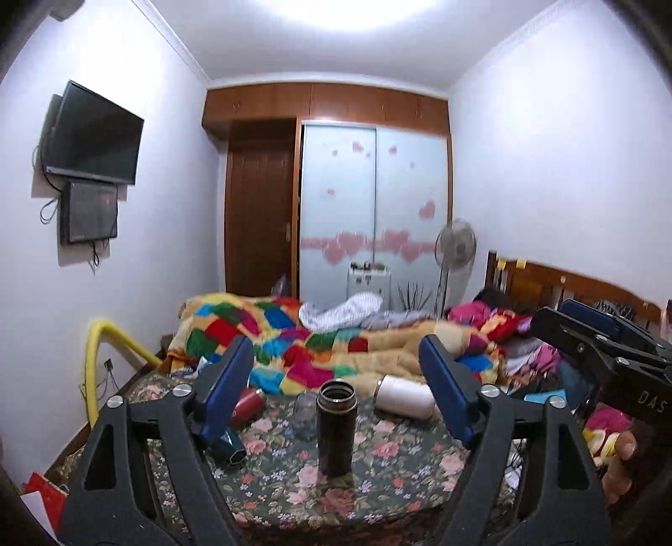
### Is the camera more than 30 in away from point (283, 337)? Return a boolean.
True

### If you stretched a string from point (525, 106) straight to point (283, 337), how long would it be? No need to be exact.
Around 202 cm, point to point.

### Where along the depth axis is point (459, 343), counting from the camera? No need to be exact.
I'd say 88 cm.

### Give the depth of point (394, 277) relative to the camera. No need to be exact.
Close to 245 cm.

